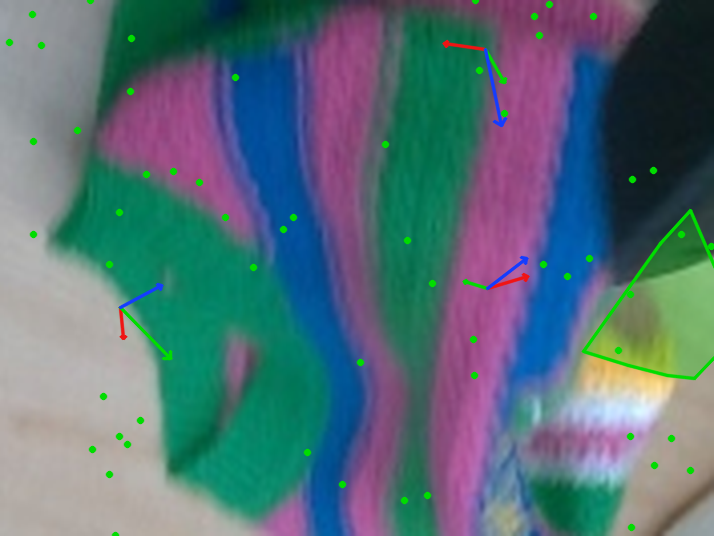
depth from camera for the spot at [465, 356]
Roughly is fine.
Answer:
6 inches
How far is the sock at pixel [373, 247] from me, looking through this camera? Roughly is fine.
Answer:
6 inches
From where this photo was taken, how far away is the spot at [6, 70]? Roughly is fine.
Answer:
7 inches
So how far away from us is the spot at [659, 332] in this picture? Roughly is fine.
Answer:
8 inches
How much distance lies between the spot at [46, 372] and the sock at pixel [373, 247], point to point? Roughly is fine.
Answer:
4 inches
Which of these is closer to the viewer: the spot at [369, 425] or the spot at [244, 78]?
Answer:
the spot at [244, 78]
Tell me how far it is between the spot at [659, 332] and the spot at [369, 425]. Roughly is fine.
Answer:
3 inches
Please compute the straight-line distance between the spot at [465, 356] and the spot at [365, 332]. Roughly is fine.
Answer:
1 inch
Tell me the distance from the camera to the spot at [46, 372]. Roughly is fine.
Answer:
9 inches
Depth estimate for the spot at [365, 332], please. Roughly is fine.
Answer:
7 inches
